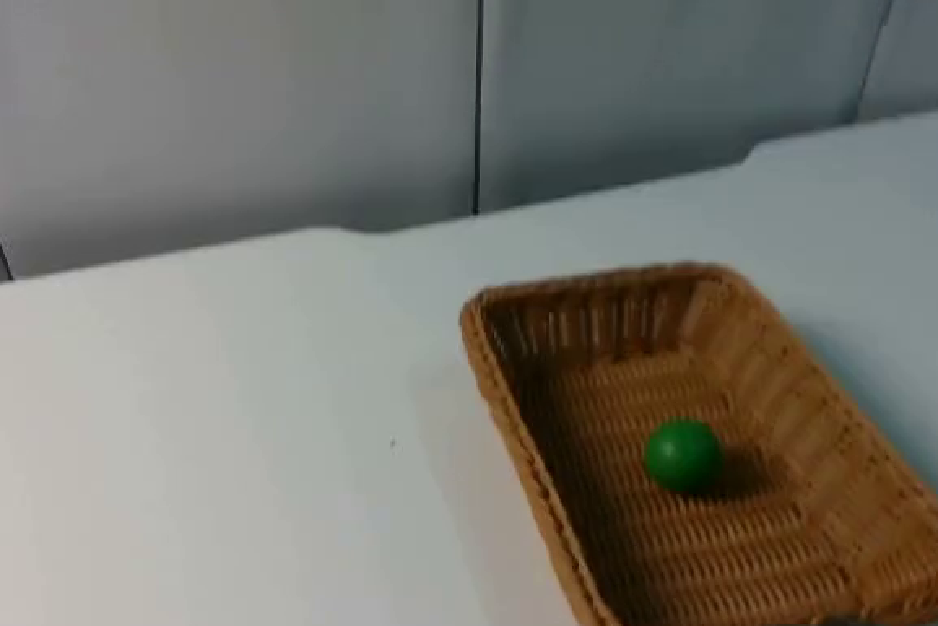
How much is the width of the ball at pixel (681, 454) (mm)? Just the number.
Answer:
43
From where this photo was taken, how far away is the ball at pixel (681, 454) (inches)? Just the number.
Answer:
22.0
